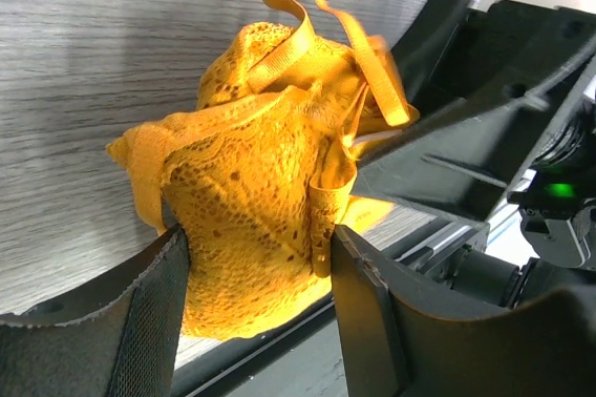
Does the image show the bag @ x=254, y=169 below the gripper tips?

no

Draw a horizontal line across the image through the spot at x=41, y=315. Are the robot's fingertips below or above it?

above

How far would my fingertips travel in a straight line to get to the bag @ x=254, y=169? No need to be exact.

4 cm

